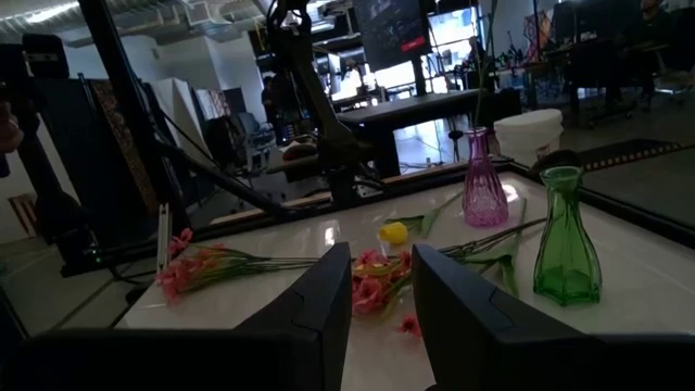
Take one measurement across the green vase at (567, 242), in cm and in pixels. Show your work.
Real size ≈ 13.5 cm
Edges: (567, 166), (567, 304)
Apparent size = 304 − 166 = 138 px
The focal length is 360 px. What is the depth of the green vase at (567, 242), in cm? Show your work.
Depth = focal length × real size ÷ apparent size = 360 × 13.5 ÷ 138 = 35.2 cm
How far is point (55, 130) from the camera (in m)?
2.75
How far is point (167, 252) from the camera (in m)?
0.70
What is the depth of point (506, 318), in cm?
6.2
